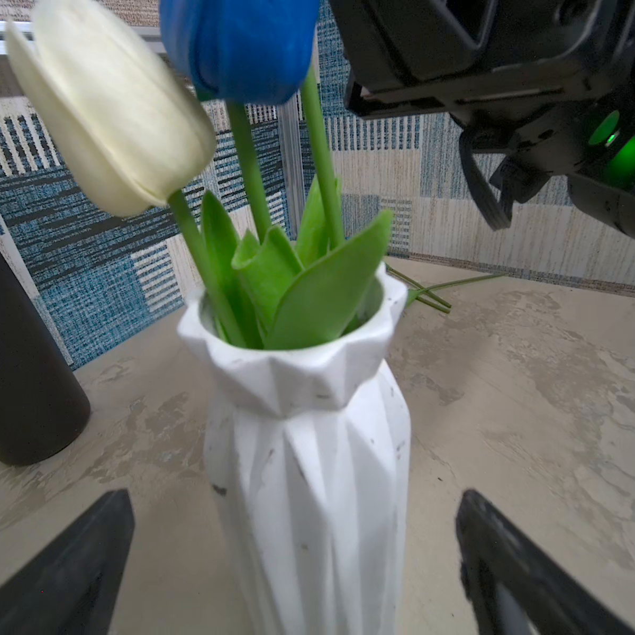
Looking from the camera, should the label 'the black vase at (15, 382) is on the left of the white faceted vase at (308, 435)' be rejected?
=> No.
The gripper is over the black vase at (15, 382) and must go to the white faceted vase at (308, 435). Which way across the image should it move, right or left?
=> Right.
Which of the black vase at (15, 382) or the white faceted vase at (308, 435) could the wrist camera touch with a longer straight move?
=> The black vase.
